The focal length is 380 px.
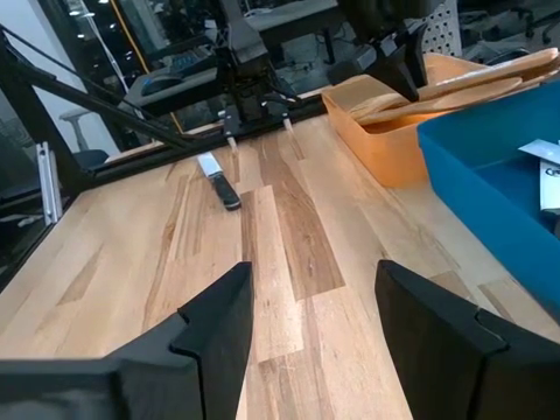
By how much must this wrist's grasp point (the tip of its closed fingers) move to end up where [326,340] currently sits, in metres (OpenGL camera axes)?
(0.021, -0.076, -0.164)

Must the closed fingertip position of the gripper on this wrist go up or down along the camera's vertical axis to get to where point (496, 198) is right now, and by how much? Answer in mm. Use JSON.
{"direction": "up", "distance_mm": 26}

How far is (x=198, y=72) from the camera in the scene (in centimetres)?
112.0

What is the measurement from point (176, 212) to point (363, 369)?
0.360m

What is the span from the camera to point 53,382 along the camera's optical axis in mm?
36

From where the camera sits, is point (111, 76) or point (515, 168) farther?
point (111, 76)

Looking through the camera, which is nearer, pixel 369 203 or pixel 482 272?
pixel 482 272

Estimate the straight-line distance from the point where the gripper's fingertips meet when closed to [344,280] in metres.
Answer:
0.218

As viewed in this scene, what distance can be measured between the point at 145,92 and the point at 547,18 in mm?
3899

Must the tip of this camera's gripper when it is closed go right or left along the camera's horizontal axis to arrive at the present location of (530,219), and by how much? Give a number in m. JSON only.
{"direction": "right", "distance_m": 0.134}

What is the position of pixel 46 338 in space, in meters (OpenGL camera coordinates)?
(-0.229, -0.126, -0.370)

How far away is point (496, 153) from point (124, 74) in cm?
375.0

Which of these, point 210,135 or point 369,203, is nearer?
point 369,203

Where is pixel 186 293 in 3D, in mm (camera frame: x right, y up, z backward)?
(-91, -81, -368)

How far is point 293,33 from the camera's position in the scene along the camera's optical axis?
103.8 centimetres

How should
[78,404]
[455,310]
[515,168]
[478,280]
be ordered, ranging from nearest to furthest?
[78,404]
[455,310]
[478,280]
[515,168]

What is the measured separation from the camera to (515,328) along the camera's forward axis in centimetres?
6.7

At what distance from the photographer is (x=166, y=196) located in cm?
59.0

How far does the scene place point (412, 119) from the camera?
19.35 inches

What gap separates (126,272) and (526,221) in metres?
0.390

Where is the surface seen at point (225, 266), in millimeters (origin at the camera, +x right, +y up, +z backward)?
(-55, -58, -387)

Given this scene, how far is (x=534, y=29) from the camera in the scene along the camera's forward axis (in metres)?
3.414

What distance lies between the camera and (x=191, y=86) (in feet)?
3.456

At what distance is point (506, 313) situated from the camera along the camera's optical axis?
0.248m

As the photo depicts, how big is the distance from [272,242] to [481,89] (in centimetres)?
26.2

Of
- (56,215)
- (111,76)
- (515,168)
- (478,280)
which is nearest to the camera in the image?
(478,280)

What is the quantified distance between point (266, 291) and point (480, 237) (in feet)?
0.613
